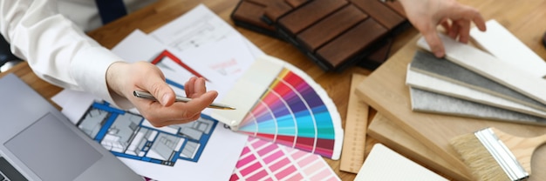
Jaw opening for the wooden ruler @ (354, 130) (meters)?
0.033 m
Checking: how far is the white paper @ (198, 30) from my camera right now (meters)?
1.155 m
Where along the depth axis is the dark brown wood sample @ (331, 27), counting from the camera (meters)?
1.100 m
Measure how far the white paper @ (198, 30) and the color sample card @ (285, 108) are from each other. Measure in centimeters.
23.2 cm
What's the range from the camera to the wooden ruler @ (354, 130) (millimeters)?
1033 mm
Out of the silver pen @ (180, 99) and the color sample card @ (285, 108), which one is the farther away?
The color sample card
